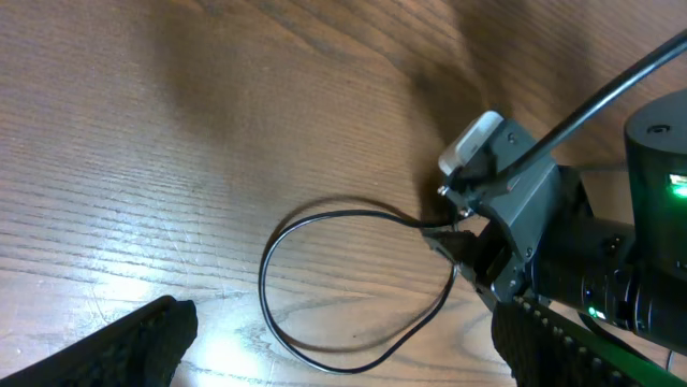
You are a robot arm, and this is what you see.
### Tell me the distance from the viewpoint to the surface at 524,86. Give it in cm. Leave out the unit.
32.5

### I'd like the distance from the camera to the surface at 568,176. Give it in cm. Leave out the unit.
21.8

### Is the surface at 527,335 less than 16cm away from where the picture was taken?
yes

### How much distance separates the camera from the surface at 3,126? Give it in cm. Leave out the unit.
18.8

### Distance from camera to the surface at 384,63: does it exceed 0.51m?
no

